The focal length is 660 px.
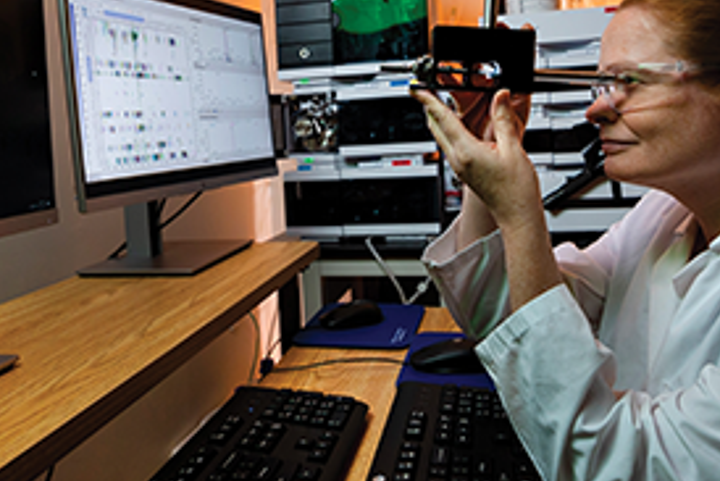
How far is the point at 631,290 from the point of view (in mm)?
959

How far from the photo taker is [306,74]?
1.61 meters

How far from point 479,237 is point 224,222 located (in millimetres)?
1206

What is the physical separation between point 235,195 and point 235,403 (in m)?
1.32

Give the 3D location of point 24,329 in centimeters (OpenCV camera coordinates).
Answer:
(-36, 9, 73)

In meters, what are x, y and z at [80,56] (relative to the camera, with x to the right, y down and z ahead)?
(-0.36, -0.24, 0.81)

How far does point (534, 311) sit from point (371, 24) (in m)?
1.12

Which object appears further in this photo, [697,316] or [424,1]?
[424,1]

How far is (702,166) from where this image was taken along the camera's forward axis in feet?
2.41

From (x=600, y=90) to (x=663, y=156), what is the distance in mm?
105

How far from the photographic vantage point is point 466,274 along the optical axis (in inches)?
37.0

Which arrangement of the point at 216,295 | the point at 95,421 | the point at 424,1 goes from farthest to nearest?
the point at 424,1 > the point at 216,295 > the point at 95,421

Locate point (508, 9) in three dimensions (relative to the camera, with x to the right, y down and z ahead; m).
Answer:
(0.39, -0.61, 1.66)

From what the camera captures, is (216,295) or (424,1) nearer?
(216,295)

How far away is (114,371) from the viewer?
1.98 feet

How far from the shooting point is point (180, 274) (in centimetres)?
95

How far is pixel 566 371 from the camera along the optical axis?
1.98 feet

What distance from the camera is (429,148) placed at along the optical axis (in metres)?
1.57

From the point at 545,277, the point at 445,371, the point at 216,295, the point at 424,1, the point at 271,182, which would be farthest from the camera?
the point at 271,182

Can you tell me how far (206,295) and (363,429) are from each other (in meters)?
0.25

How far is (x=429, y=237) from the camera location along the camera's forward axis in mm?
1628

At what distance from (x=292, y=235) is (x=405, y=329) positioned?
54 centimetres
